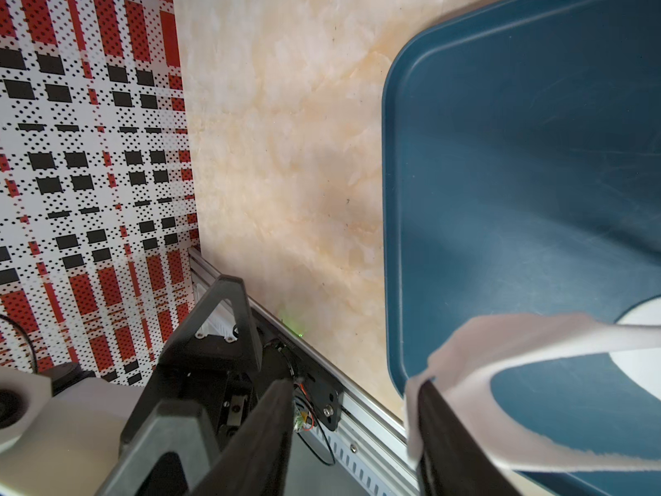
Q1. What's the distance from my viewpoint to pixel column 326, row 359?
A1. roughly 332 mm

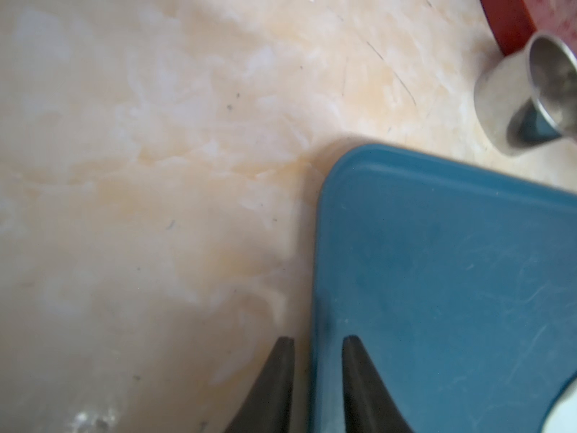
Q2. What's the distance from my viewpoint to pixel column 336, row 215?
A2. roughly 118 mm

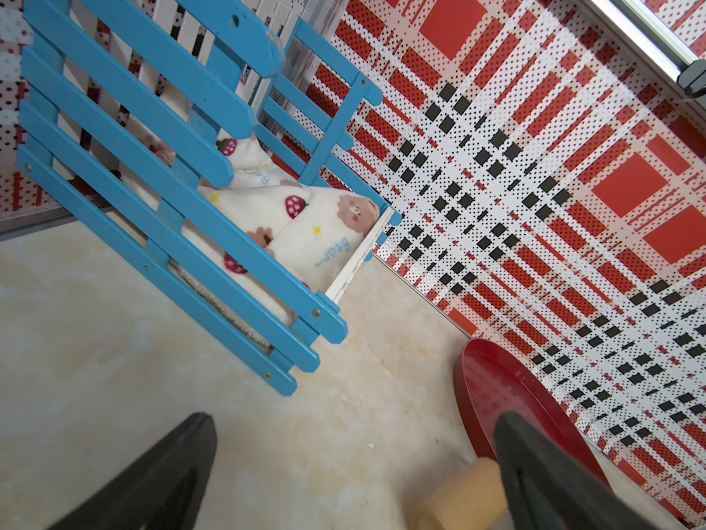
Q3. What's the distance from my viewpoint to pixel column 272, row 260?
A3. roughly 213 mm

